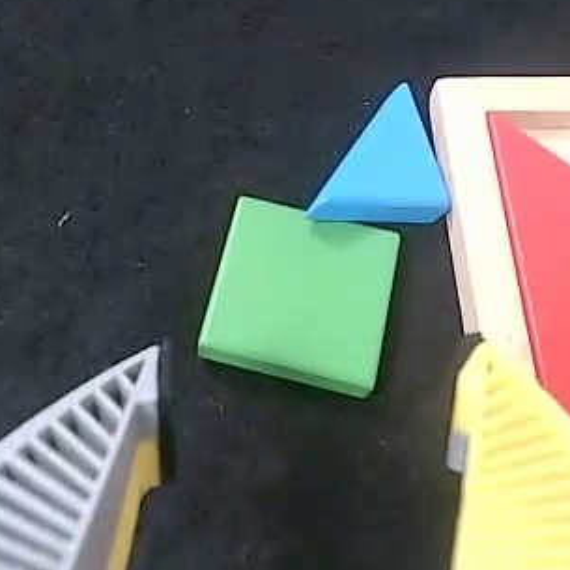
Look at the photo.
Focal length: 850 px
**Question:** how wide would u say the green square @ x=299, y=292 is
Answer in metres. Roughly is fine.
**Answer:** 0.03 metres

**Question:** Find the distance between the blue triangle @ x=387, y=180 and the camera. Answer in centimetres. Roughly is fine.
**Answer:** 18 centimetres

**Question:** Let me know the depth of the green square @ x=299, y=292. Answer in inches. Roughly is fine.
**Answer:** 7 inches

